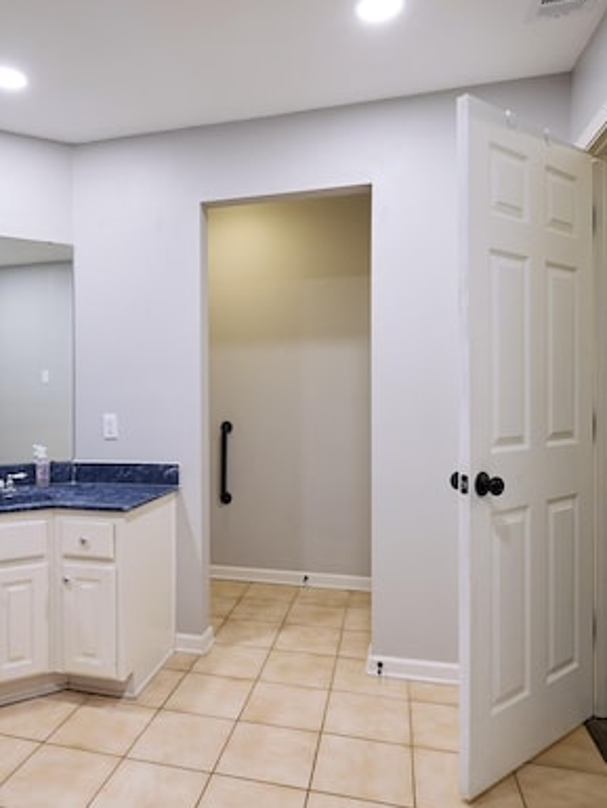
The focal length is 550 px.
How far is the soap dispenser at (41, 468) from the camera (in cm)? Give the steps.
Endpoints: (40, 444), (42, 487)
Real size ≈ 22.1 cm
Size in pixels = √((42 - 40)² + (487 - 444)²) = 43 px
Distance from the camera = focal length × real size / size in pixels = 550 × 22.1 / 43 = 282.7 cm
